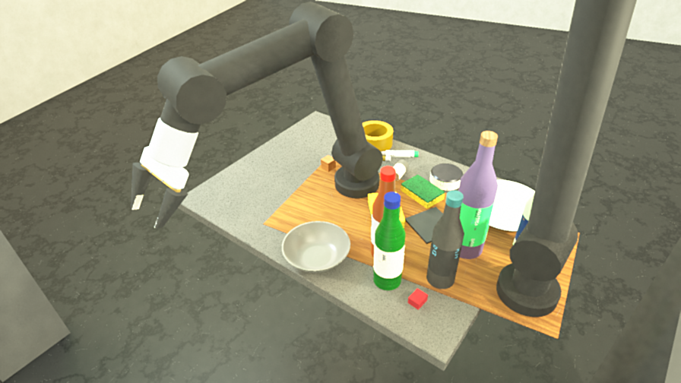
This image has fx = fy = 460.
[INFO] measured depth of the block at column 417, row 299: 36.2 inches.
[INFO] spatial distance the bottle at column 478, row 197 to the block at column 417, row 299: 9.3 inches.
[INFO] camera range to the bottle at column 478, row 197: 35.8 inches.
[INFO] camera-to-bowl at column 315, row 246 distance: 41.6 inches.
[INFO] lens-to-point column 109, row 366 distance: 63.4 inches.
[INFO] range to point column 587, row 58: 24.0 inches.
